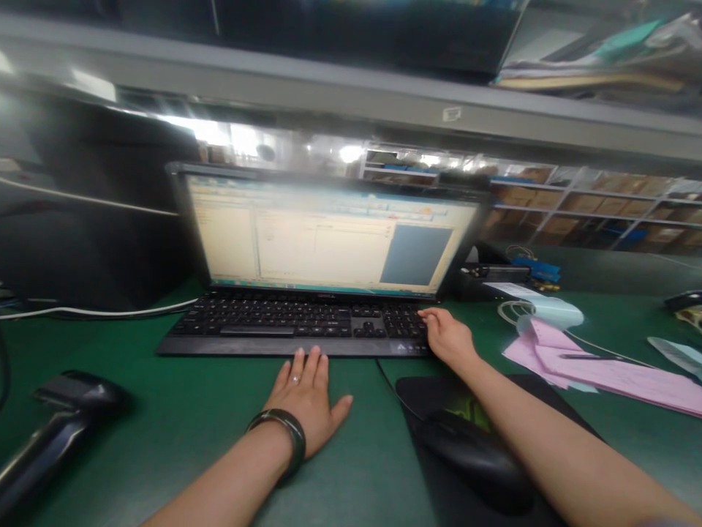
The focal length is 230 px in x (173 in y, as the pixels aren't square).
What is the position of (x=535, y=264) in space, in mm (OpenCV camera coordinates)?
(545, 5, 681)

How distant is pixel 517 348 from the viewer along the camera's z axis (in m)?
0.44

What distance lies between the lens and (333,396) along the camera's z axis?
0.30m

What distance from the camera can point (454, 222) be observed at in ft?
1.17

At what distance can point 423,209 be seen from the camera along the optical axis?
0.34 m

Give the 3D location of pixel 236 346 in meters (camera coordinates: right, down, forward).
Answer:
(-0.177, 0.171, 0.358)

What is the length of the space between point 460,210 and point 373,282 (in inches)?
8.18

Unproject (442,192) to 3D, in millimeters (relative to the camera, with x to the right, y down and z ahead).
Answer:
(131, -134, 332)

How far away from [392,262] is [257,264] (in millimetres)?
258

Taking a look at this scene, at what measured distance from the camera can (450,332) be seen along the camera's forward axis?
0.36 meters

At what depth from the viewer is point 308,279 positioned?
0.42m

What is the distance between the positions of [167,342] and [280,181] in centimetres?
36.3

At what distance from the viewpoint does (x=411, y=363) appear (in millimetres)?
378

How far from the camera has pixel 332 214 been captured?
344 millimetres

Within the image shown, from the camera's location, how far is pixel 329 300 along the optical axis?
0.46 m

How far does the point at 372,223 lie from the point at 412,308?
0.838 ft

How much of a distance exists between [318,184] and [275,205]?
0.07 metres

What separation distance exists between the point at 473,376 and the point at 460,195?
0.34 meters
